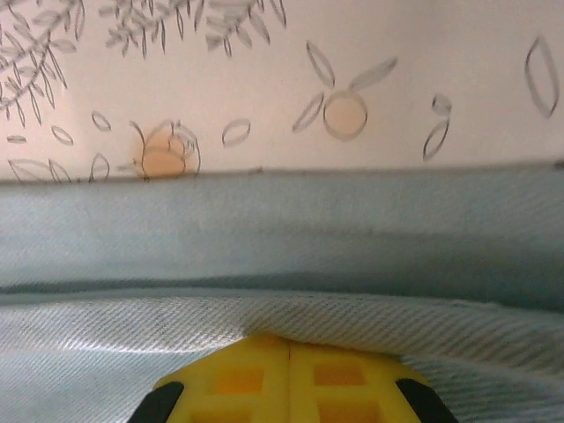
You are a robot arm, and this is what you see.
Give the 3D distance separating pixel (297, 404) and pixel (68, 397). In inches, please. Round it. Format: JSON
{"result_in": 4}
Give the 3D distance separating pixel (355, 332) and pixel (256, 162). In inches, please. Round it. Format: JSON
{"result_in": 2}
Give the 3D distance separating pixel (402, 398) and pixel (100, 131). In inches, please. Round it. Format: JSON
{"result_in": 4}
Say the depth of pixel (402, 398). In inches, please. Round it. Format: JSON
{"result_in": 2}
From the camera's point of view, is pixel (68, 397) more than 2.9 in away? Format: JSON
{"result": true}
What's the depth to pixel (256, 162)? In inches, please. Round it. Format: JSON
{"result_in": 3}
